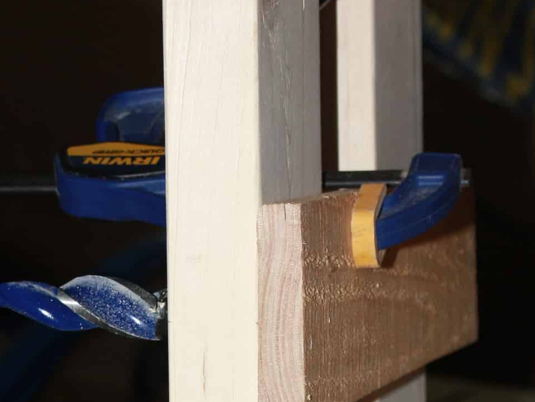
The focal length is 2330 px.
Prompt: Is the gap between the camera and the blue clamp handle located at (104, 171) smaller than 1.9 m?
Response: Yep.

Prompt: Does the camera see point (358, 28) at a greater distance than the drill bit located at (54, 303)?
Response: Yep.

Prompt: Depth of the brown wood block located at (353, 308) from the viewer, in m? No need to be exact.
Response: I'd estimate 1.07 m.

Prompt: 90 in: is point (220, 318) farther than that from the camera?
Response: Nope.

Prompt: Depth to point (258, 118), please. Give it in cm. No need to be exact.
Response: 97 cm.

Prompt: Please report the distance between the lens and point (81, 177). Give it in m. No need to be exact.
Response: Approximately 1.08 m.

